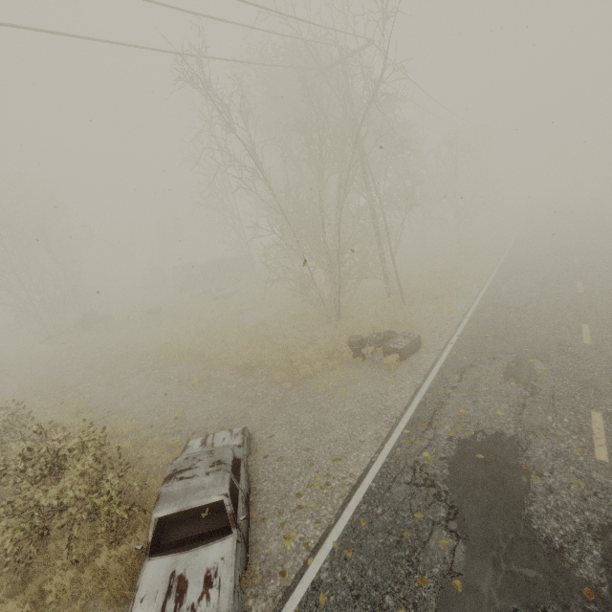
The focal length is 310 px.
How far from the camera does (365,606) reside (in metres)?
4.33

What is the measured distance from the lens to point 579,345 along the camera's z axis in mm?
9211

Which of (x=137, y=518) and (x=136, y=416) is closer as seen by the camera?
(x=137, y=518)

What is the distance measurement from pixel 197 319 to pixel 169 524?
1558cm

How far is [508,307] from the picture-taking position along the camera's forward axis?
12.9 metres

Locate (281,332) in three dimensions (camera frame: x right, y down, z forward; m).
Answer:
(-1.20, 1.29, 15.05)

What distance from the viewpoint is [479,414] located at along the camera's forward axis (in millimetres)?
7379

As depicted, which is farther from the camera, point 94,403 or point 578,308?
point 94,403

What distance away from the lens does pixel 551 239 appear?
22453 mm

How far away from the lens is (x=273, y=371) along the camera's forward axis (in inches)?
478

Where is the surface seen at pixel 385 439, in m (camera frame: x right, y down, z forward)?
(1.93, 3.22, 7.38)

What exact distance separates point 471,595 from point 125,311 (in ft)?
96.1

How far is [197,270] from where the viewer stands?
30.4 m

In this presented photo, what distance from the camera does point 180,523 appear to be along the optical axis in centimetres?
595

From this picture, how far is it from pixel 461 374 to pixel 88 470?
376 inches

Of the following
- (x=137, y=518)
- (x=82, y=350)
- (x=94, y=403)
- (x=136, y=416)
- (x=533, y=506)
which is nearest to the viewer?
(x=533, y=506)

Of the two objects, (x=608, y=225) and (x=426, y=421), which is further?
(x=608, y=225)

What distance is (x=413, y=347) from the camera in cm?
1109

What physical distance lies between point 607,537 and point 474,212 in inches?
1091

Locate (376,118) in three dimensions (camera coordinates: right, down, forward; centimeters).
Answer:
(474, -1267, 2062)

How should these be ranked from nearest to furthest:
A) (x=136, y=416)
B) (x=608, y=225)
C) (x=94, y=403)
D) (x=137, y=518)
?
(x=137, y=518) → (x=136, y=416) → (x=94, y=403) → (x=608, y=225)

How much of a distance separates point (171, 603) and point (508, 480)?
19.3 ft
